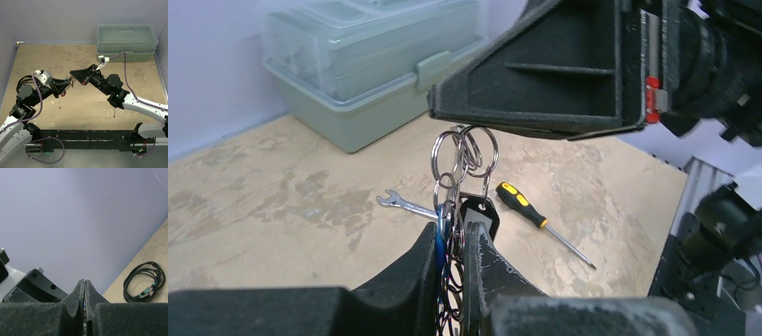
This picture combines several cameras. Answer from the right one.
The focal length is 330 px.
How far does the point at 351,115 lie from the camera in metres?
0.529

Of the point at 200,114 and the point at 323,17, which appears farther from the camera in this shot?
the point at 200,114

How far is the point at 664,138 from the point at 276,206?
78.6 cm

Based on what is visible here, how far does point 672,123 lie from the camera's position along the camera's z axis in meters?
0.211

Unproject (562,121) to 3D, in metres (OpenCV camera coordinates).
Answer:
(0.041, -0.019, 0.133)

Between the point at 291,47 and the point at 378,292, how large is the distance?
54.4 centimetres

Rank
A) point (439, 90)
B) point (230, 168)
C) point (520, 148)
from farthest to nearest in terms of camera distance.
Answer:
1. point (520, 148)
2. point (230, 168)
3. point (439, 90)

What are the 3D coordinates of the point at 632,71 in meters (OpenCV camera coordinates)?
(0.072, -0.041, 0.136)

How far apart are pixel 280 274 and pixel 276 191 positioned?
5.97 inches

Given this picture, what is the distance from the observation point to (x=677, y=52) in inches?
5.44

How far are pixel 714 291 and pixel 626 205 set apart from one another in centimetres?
18.3

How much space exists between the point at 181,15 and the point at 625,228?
759 mm

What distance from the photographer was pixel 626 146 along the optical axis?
2.361 ft

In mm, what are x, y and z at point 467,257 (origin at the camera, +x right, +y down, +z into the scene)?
(1, 27, 99)

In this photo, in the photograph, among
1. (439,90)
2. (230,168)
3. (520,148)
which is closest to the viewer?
(439,90)

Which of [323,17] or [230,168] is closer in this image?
[323,17]

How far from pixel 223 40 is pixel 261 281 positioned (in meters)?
0.394

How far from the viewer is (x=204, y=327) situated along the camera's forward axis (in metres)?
0.031

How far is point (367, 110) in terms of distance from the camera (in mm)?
552

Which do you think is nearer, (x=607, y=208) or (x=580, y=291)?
(x=580, y=291)

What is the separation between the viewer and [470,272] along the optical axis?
87 mm

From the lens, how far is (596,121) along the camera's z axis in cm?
13.4

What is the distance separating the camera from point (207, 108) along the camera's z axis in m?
0.566
